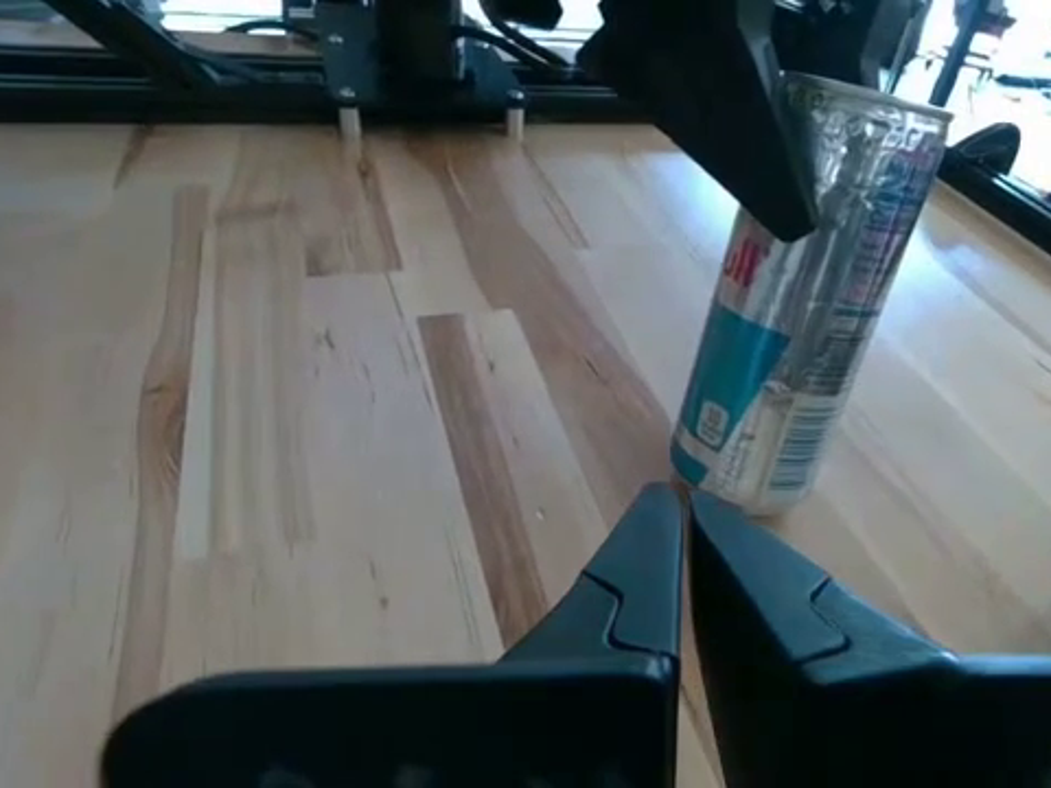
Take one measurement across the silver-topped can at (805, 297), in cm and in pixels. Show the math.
Real size ≈ 4.8 cm
Edge pixels: (722, 269), (874, 321)
Apparent size = sqrt((874 - 722)^2 + (321 - 269)^2) = 161 px
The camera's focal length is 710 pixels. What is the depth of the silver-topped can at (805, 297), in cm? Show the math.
Depth = focal length * real size / apparent size = 710 * 4.8 / 161 = 21.2 cm
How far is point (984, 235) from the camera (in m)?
0.48
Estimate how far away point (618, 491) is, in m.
0.26
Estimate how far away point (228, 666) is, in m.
0.19
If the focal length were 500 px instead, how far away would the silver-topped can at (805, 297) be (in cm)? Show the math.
Depth = focal length * real size / apparent size = 500 * 4.8 / 161 = 14.9 cm
